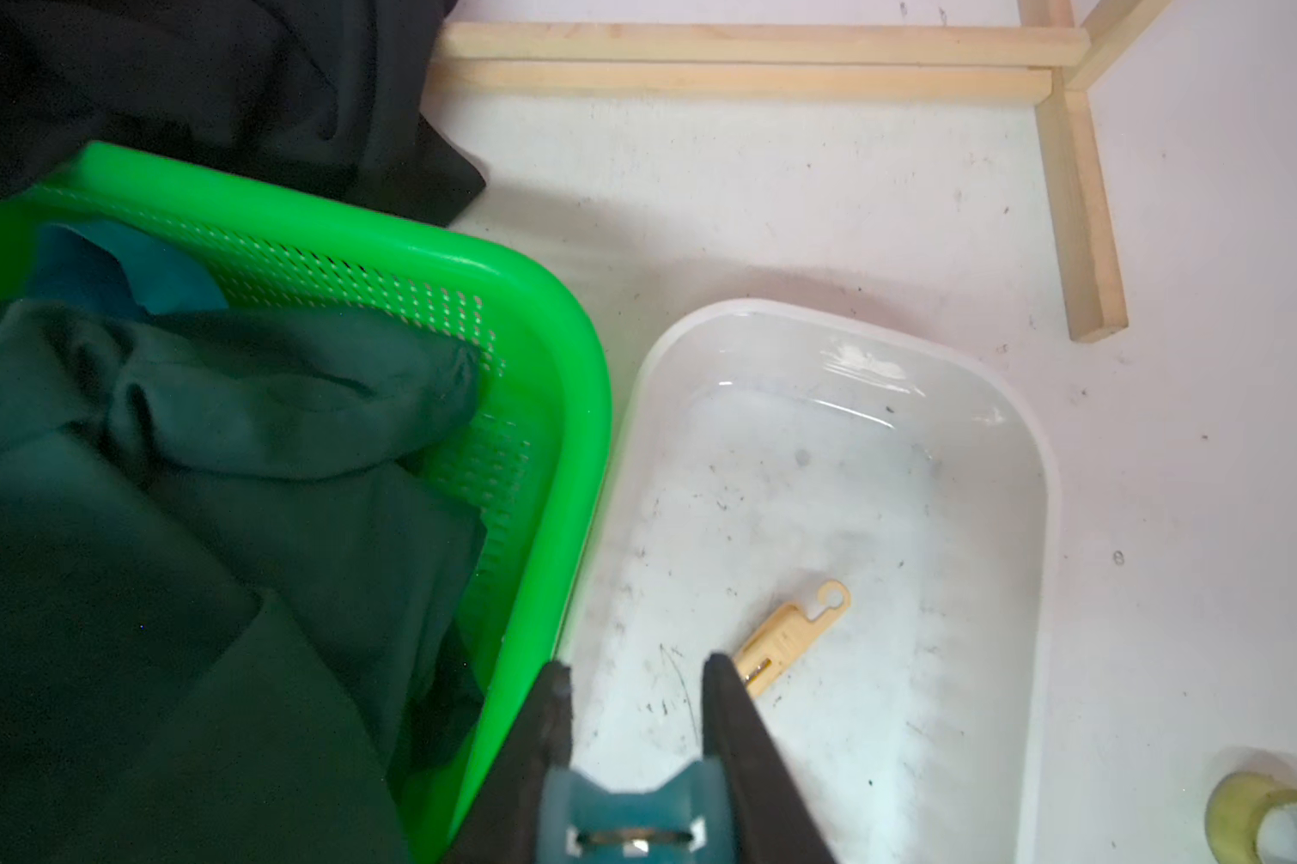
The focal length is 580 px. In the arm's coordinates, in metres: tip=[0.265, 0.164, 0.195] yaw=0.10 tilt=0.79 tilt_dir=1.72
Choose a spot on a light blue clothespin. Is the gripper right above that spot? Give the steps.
Light blue clothespin: at (630, 818)
Spot straight below the gripper: (663, 609)
Error right in the image ≈ 0.000 m
Error up in the image ≈ -0.009 m
Image right, in the arm's axes = (cos(yaw), sin(yaw)) = (cos(0.10), sin(0.10)) = (0.995, 0.100)
Image up, in the arm's axes = (-sin(yaw), cos(yaw)) = (-0.100, 0.995)
Move = error right * image right + error up * image up = 0.000 * (0.995, 0.100) + (-0.009) * (-0.100, 0.995) = (0.001, -0.009) m
New position = tip + move = (0.265, 0.164) + (0.001, -0.009) = (0.266, 0.155) m
Distance to move = sqrt(0.001^2 + (-0.009)^2) = 0.009 m
Lined up (within 0.02 m)? 0.009 < 0.02, so yes
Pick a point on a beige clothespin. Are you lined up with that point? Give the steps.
Beige clothespin: at (789, 632)
Spot straight below the gripper: (663, 609)
Error right in the image ≈ 0.056 m
Error up in the image ≈ -0.009 m
Image right, in the arm's axes = (cos(yaw), sin(yaw)) = (cos(0.10), sin(0.10)) = (0.995, 0.100)
Image up, in the arm's axes = (-sin(yaw), cos(yaw)) = (-0.100, 0.995)
Move = error right * image right + error up * image up = 0.056 * (0.995, 0.100) + (-0.009) * (-0.100, 0.995) = (0.057, -0.003) m
New position = tip + move = (0.265, 0.164) + (0.057, -0.003) = (0.322, 0.161) m
Distance to move = sqrt(0.057^2 + (-0.003)^2) = 0.057 m
Lined up (within 0.02 m)? 0.057 >= 0.02, so no
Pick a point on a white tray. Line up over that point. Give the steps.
White tray: at (1030, 450)
Spot straight below the gripper: (663, 609)
Error right in the image ≈ 0.148 m
Error up in the image ≈ 0.059 m
Image right, in the arm's axes = (cos(yaw), sin(yaw)) = (cos(0.10), sin(0.10)) = (0.995, 0.100)
Image up, in the arm's axes = (-sin(yaw), cos(yaw)) = (-0.100, 0.995)
Move = error right * image right + error up * image up = 0.148 * (0.995, 0.100) + 0.059 * (-0.100, 0.995) = (0.141, 0.074) m
New position = tip + move = (0.265, 0.164) + (0.141, 0.074) = (0.406, 0.238) m
Distance to move = sqrt(0.141^2 + 0.074^2) = 0.159 m
Lined up before the move (within 0.02 m)? 0.159 >= 0.02, so no
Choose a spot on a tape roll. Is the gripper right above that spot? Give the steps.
Tape roll: at (1281, 826)
Spot straight below the gripper: (663, 609)
Error right in the image ≈ 0.244 m
Error up in the image ≈ -0.072 m
Image right, in the arm's axes = (cos(yaw), sin(yaw)) = (cos(0.10), sin(0.10)) = (0.995, 0.100)
Image up, in the arm's axes = (-sin(yaw), cos(yaw)) = (-0.100, 0.995)
Move = error right * image right + error up * image up = 0.244 * (0.995, 0.100) + (-0.072) * (-0.100, 0.995) = (0.250, -0.047) m
New position = tip + move = (0.265, 0.164) + (0.250, -0.047) = (0.515, 0.117) m
Distance to move = sqrt(0.250^2 + (-0.047)^2) = 0.254 m
Lined up (within 0.02 m)? 0.254 >= 0.02, so no
